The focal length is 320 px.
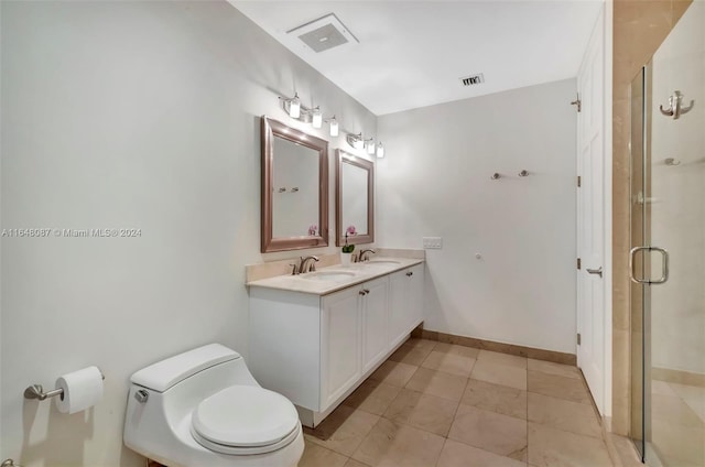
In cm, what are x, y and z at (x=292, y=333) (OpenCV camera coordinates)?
(-33, 55, 178)

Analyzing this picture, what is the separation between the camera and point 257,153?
2.01 metres

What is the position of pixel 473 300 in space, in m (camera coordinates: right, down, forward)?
(1.15, 0.64, 3.05)

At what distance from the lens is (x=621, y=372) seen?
1.70m

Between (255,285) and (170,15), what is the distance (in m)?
1.43

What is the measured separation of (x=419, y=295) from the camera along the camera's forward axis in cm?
314

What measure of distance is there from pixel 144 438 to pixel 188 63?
172 centimetres

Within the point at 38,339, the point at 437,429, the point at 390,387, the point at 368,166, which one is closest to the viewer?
the point at 38,339

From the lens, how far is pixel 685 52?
1428 mm

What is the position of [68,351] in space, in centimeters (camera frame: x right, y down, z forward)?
(-106, 44, 119)

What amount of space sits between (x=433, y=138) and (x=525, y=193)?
1.02m

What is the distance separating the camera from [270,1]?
5.86 feet

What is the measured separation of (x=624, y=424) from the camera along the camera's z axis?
168 cm

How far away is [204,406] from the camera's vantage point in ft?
4.36

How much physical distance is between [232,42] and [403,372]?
2.58 meters

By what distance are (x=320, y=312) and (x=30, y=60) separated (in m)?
1.50

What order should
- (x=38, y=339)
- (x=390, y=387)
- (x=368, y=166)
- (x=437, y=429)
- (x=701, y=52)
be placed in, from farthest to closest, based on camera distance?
(x=368, y=166) > (x=390, y=387) > (x=437, y=429) > (x=701, y=52) > (x=38, y=339)

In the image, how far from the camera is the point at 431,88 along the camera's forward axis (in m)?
2.85

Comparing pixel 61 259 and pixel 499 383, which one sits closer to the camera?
pixel 61 259

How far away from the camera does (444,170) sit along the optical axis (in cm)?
317

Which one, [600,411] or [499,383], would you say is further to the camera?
[499,383]

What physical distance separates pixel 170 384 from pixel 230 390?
0.89ft

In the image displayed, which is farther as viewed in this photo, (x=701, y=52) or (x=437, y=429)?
(x=437, y=429)
